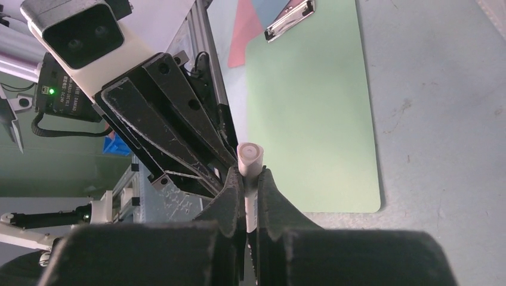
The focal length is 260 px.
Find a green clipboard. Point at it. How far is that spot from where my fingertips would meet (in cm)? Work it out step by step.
Where the fingertips would meet: pixel (252, 172), depth ≈ 14.9 cm
Green clipboard: pixel (309, 117), depth ≈ 35.6 cm
Forward = object depth - fingertip depth = 35.6 - 14.9 = 20.7 cm
Right of the fingertips ≈ 7.7 cm
Down from the fingertips ≈ -5.2 cm
Total distance = √(forward² + right² + down²) = √(20.7² + 7.7² + (-5.2)²) = 22.7 cm
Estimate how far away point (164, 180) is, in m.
0.224
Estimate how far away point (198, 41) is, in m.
0.668
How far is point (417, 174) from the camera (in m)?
0.247
